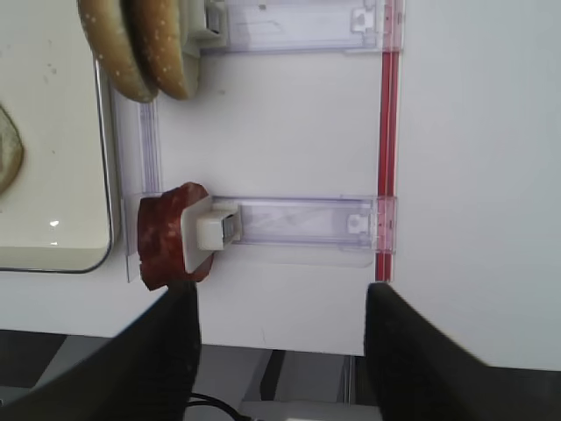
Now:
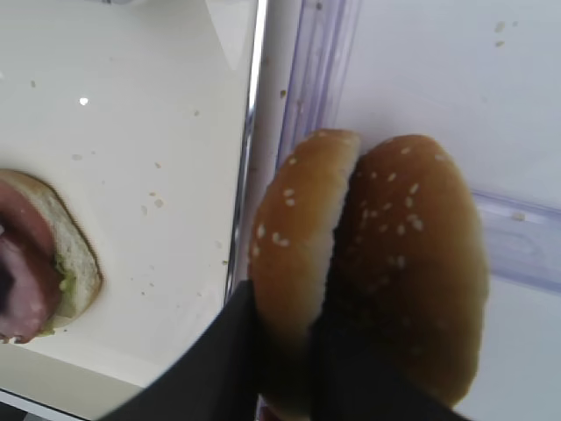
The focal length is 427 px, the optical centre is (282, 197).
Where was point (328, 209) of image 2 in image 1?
out of view
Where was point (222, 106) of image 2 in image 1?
out of view
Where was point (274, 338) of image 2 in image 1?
out of view
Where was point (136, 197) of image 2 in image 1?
[39, 72]
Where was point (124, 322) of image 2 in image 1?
[43, 185]
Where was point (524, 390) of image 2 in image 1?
[317, 141]
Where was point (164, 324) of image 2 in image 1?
[72, 176]
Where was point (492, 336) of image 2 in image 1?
[282, 103]
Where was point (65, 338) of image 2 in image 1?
[0, 219]
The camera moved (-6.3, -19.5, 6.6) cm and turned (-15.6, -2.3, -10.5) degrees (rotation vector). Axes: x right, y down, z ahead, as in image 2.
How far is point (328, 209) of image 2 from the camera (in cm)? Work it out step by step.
Match in image 1: out of view, so can't triangulate
Depth by eye ≈ 9.9 cm
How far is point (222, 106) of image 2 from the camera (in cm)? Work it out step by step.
Match in image 1: out of view, so can't triangulate
Depth by eye ≈ 17.5 cm
